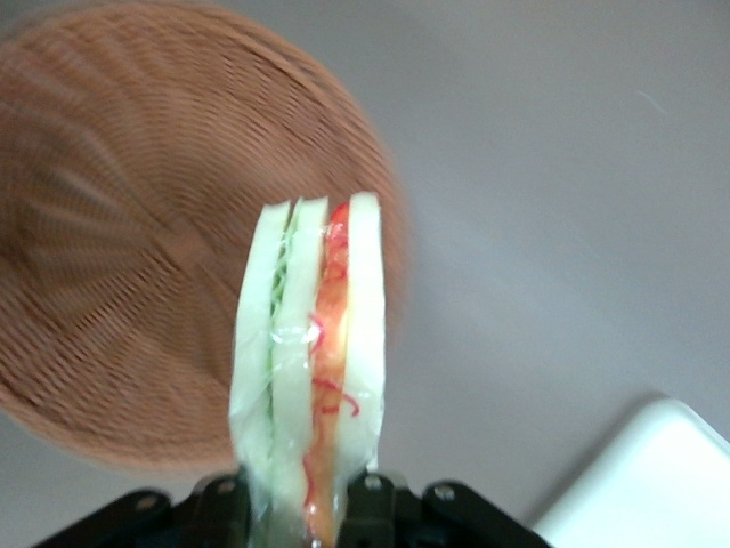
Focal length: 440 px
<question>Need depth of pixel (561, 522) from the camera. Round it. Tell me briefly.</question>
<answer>Pixel (561, 522) sits about 39cm away.</answer>
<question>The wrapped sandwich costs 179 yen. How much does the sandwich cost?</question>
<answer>179 yen</answer>
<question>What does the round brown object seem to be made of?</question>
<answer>Woven wicker or rattan</answer>
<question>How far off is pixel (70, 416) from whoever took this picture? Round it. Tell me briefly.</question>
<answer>About 28cm.</answer>
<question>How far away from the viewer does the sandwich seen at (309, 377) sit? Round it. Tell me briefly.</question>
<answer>Its depth is about 12cm.</answer>
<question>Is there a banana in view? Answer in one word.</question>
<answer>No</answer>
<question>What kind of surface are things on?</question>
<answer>A plain grey surface</answer>
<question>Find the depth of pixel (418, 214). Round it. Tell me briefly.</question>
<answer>34cm.</answer>
